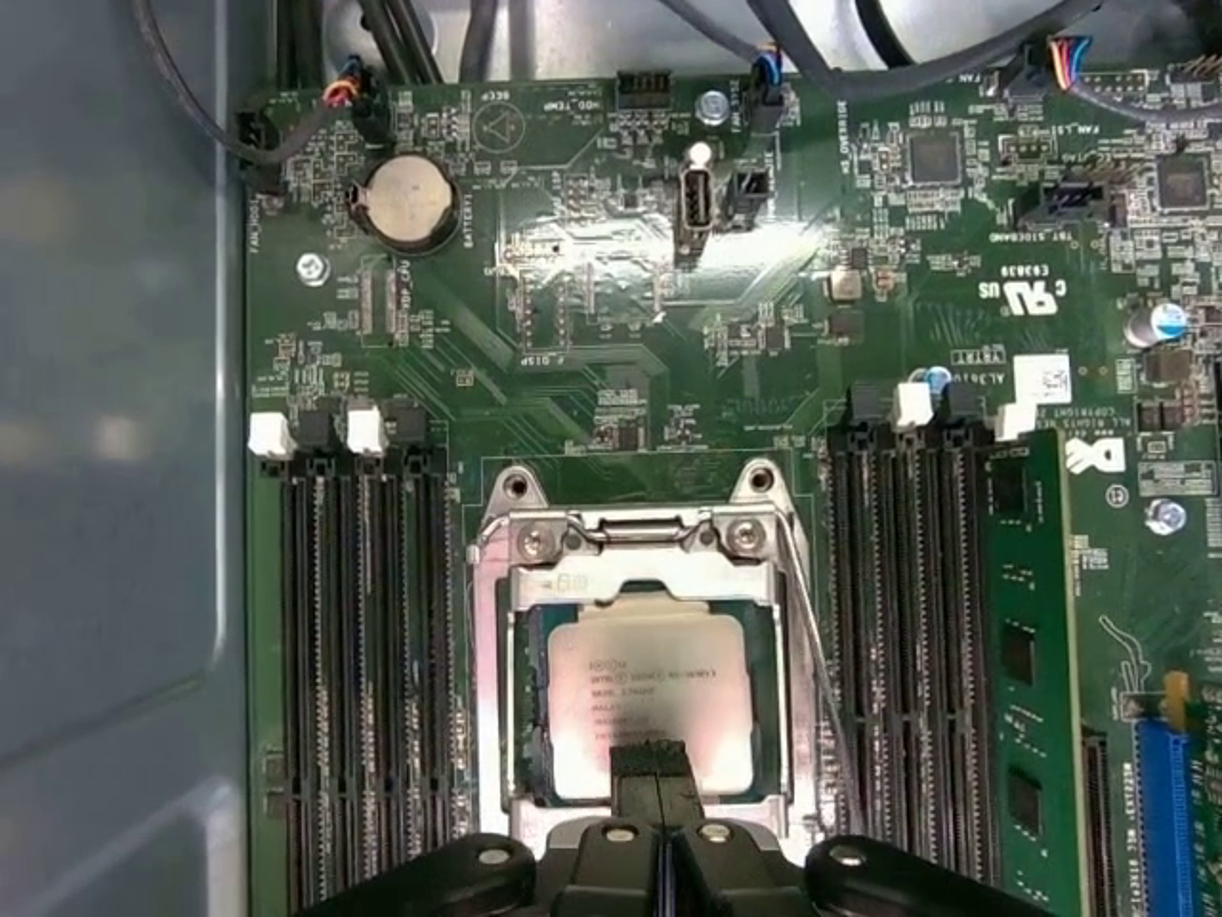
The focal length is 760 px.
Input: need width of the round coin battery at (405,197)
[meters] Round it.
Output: 0.02 m.
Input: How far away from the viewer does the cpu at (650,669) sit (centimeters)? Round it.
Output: 16 cm.
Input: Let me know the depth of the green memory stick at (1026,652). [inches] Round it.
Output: 6 in.
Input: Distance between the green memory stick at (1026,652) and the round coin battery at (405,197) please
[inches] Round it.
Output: 6 in.
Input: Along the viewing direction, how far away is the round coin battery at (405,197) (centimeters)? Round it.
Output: 17 cm.
